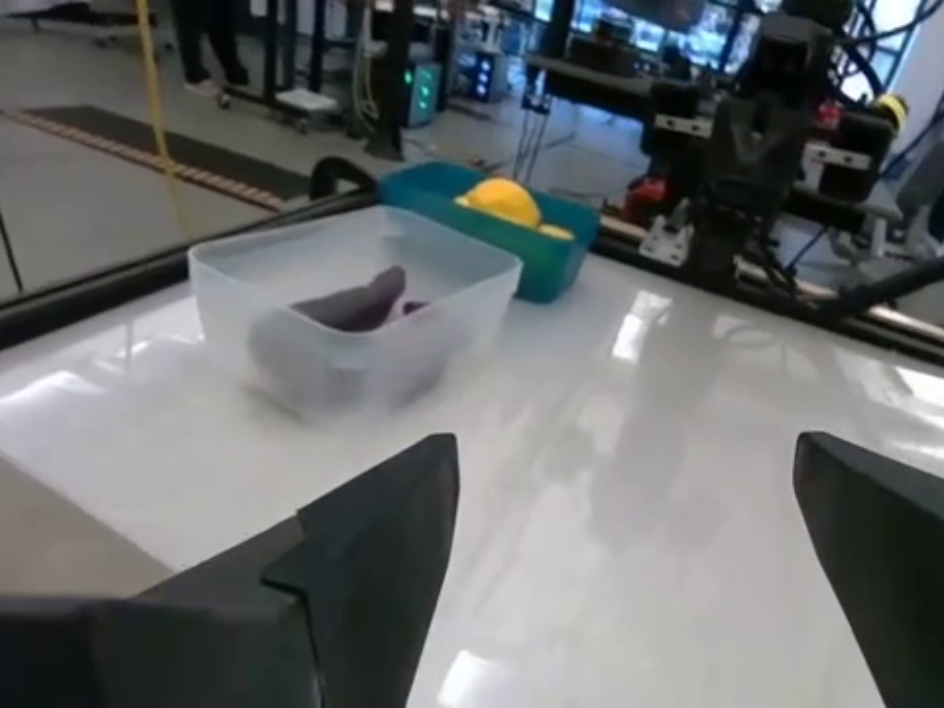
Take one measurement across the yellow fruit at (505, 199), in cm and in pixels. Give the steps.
True span ≈ 6.1 cm
Opposite edges: (475, 189), (540, 211)
Apparent span = √((540 − 475)² + (211 − 189)²) = 69 px
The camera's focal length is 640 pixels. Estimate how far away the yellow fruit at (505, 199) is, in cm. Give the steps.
Depth = focal length × true span / apparent span = 640 × 6.1 / 69 = 56.6 cm
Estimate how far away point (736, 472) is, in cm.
41.5
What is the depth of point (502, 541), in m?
0.313
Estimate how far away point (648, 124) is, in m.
0.530
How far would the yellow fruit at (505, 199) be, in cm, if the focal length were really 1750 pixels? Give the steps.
Depth = focal length × true span / apparent span = 1750 × 6.1 / 69 = 154.7 cm
